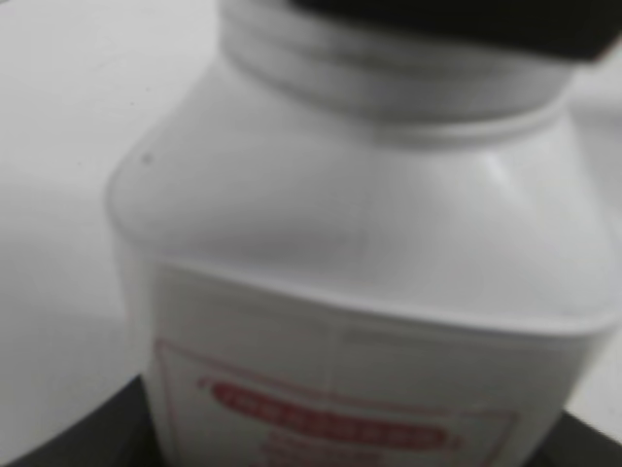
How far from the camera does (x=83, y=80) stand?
271 mm

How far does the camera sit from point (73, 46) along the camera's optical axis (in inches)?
12.08

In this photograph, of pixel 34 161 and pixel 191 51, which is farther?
pixel 191 51

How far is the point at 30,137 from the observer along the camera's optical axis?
0.730 ft

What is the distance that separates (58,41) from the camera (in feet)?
1.019

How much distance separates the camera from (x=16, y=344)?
13.8 centimetres

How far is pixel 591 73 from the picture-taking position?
1.047 ft

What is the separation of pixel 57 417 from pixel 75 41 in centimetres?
26.6

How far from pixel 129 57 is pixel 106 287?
7.57 inches

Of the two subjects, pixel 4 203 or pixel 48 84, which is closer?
pixel 4 203

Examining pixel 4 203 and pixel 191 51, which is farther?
pixel 191 51

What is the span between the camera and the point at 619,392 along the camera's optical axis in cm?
13.7

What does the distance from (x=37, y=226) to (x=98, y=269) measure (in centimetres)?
3.5

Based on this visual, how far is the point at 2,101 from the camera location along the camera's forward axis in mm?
246

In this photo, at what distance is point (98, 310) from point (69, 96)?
0.505 ft

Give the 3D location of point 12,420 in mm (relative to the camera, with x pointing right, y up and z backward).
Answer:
(-75, -51, -121)

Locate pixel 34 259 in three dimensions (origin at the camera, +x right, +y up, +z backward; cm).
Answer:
(-9.4, -1.4, -16.4)
